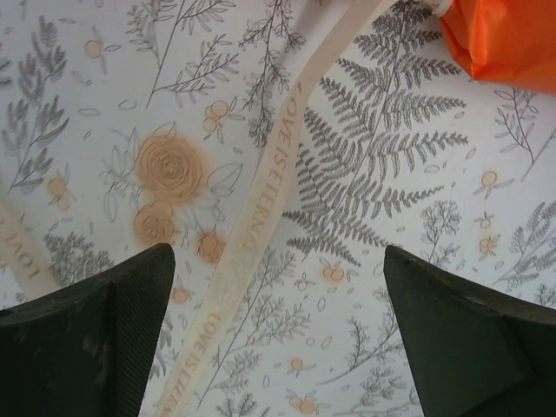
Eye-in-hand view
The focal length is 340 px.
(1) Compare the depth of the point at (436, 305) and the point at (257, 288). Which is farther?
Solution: The point at (257, 288)
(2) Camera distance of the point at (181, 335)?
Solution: Roughly 24.8 cm
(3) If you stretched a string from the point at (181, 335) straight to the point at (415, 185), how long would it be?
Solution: Roughly 19.2 cm
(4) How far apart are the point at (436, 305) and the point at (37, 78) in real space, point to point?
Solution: Roughly 23.4 cm
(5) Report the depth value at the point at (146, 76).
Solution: Roughly 19.1 cm
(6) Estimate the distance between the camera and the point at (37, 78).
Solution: Roughly 19.7 cm
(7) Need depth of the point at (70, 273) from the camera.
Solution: Roughly 23.8 cm
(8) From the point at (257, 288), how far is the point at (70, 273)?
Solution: Roughly 13.3 cm
